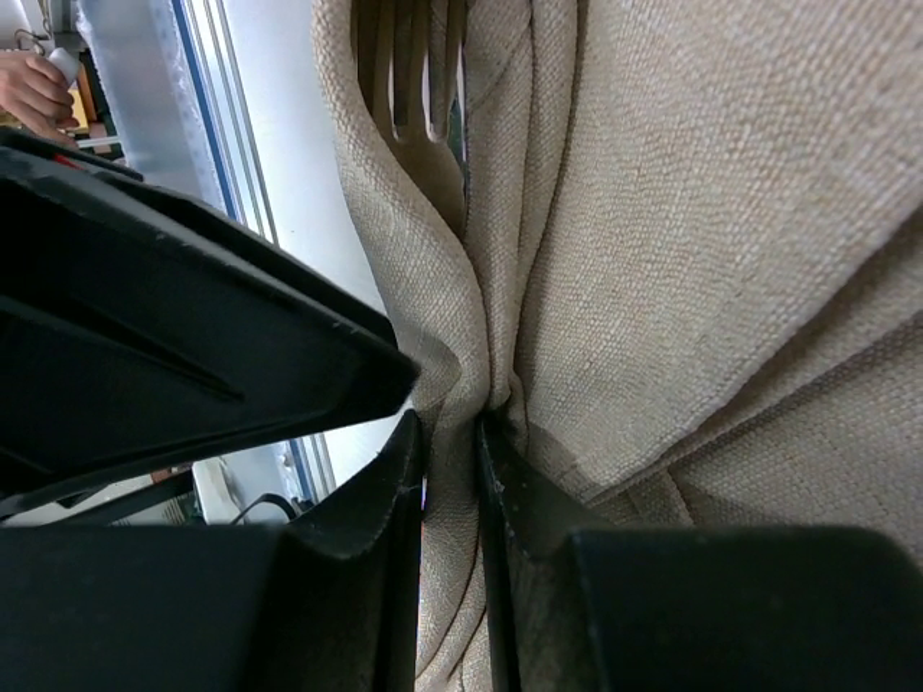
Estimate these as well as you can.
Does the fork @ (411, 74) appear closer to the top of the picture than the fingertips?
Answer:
Yes.
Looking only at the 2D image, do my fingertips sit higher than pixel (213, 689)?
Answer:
Yes.
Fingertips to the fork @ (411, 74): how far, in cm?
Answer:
Something like 8.4 centimeters.
